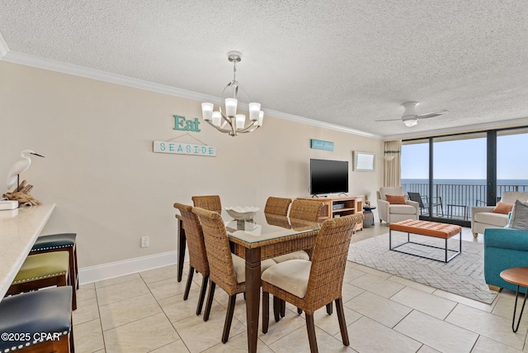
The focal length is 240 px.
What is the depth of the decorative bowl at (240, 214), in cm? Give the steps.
Edge pixels: (224, 209), (259, 209)
Real size ~ 35.3 cm
Size in the image = 259 - 224 = 35 px
Distance = focal length * real size / size in the image = 240 * 35.3 / 35 = 242.1 cm
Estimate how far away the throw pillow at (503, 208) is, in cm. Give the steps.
Edge pixels: (494, 207), (511, 210)
Real size ~ 32.8 cm
Size in the image = sqrt((511 - 494)**2 + (210 - 207)**2) = 17 px
Distance = focal length * real size / size in the image = 240 * 32.8 / 17 = 463.1 cm
